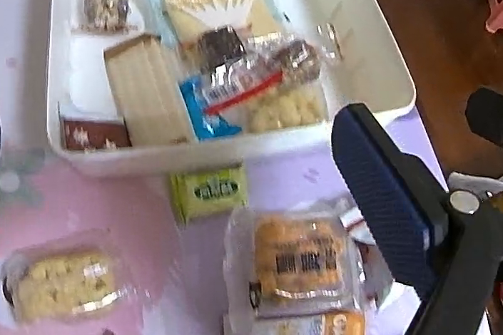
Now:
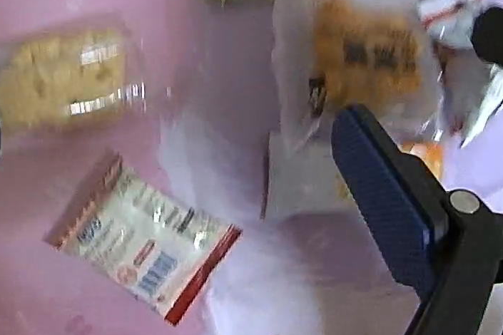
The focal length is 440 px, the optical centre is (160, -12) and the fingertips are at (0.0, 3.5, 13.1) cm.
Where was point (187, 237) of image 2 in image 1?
out of view
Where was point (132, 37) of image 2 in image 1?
[119, 254]
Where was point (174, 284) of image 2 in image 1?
out of view
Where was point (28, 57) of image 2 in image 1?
[43, 272]
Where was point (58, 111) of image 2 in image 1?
[69, 310]
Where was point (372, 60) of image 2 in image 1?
[299, 266]
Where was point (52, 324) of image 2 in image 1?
out of view
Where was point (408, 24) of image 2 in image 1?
[333, 231]
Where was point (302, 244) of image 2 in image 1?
out of view
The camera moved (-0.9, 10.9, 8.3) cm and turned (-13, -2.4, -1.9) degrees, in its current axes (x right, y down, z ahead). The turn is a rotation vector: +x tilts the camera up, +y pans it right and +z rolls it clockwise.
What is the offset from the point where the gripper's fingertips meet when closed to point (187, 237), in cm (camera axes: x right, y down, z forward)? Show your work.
Same point in image 1: out of view, so can't triangulate
Depth by eye ~ 21.4 cm
Right of the camera ~ 1.5 cm
Down from the camera ~ 13.7 cm
Offset = (right, down, depth) - fingertips = (1.5, 13.7, 21.4) - (0.0, 3.5, 13.1) = (1.5, 10.2, 8.3) cm
If I closed now, would that point be between the fingertips? no
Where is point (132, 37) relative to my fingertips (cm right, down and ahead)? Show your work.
Same point in image 1: (119, 254)
Lens distortion: too large to triangulate
Depth by eye ~ 28.0 cm
Right of the camera = (x - centre x) * depth / focal length = (132 - 160) * 28.0 / 440 = -1.8 cm
Down from the camera = (y - centre y) * depth / focal length = (37 - (-12)) * 28.0 / 440 = 3.1 cm
Offset = (right, down, depth) - fingertips = (-1.8, 3.1, 28.0) - (0.0, 3.5, 13.1) = (-1.8, -0.4, 14.9) cm
If I closed now, would that point be between the fingertips? no
